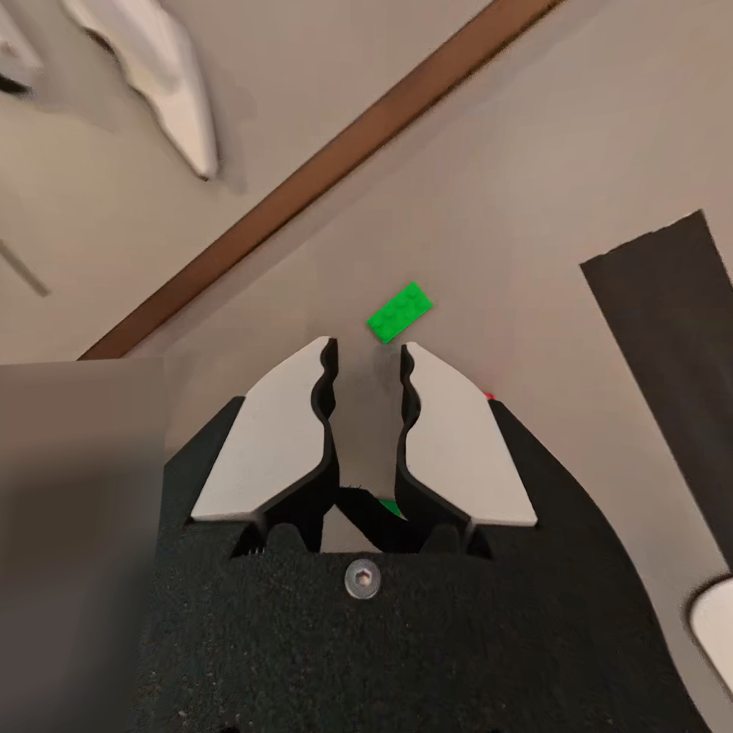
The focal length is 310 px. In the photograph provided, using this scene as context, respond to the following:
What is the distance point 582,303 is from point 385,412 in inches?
4.48

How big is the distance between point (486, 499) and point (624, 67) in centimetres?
17.9

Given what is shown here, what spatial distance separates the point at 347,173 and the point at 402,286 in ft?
0.202

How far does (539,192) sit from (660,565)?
211 mm

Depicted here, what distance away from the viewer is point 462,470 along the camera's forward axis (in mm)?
72

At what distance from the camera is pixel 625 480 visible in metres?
0.164

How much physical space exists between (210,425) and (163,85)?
12.8cm

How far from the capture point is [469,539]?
6.3cm

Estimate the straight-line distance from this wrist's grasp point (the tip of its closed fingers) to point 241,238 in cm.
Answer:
8.4

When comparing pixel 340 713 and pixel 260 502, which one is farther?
pixel 260 502

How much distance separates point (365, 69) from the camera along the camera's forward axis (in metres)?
0.116

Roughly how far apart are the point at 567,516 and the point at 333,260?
0.146 m

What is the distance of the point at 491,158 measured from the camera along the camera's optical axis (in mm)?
140

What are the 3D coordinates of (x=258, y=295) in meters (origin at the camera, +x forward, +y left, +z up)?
(0.177, 0.062, 0.041)

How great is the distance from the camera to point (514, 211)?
0.144 m

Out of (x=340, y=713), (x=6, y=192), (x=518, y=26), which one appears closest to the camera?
(x=340, y=713)

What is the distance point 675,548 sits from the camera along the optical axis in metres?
0.168

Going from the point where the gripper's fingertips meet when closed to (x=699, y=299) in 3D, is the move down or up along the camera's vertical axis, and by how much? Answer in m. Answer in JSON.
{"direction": "up", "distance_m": 0.020}

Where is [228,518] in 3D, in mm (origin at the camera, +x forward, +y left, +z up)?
(62, 28, -31)

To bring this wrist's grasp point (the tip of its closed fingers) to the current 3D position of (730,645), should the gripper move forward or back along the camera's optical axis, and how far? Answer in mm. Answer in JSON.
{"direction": "forward", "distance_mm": 28}

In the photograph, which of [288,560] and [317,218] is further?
[317,218]

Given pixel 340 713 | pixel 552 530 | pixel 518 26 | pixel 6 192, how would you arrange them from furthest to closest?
pixel 6 192 → pixel 518 26 → pixel 552 530 → pixel 340 713

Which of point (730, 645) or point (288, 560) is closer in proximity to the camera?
point (288, 560)

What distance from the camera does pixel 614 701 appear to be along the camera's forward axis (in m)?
0.038

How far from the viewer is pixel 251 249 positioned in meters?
0.170

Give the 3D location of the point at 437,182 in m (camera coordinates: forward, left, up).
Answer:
(0.147, -0.034, 0.088)

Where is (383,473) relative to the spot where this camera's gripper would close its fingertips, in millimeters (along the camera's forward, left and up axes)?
(47, -11, -76)
